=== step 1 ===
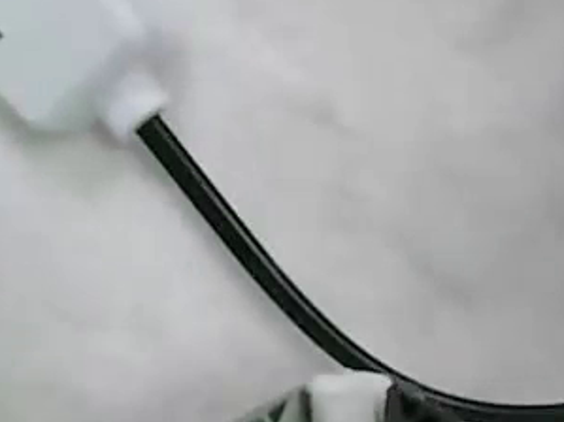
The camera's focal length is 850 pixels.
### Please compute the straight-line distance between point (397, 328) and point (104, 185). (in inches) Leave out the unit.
2.6

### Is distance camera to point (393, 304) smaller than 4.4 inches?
no

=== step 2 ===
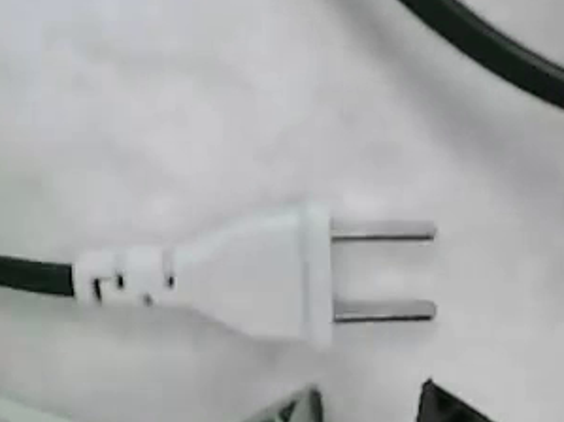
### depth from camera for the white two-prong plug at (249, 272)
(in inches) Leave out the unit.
5.6

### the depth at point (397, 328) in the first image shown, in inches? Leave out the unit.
6.5

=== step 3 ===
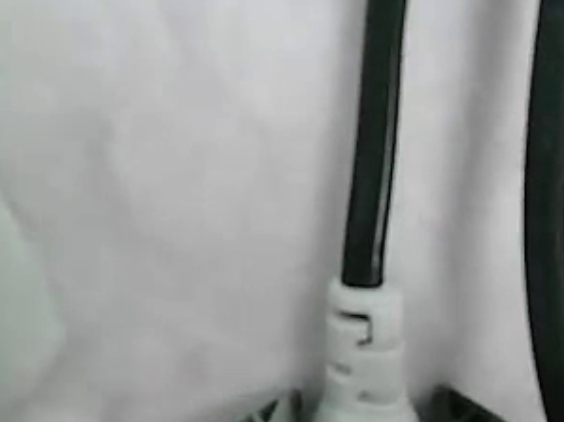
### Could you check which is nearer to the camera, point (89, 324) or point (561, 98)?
point (561, 98)

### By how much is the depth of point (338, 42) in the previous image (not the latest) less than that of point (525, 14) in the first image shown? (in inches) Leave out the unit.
0.9

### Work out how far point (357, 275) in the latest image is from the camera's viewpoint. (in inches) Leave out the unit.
4.5

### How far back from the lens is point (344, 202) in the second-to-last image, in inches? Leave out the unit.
5.5

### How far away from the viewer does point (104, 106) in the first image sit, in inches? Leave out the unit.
6.8

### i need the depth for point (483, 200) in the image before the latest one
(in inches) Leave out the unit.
5.3

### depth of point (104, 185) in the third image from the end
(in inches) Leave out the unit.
6.9

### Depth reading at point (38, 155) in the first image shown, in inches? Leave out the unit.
7.1

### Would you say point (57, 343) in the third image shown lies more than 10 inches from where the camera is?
no

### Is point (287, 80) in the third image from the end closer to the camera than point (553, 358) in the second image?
no

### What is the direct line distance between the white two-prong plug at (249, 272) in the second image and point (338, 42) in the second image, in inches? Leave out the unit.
1.6

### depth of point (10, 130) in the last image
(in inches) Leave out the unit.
4.7

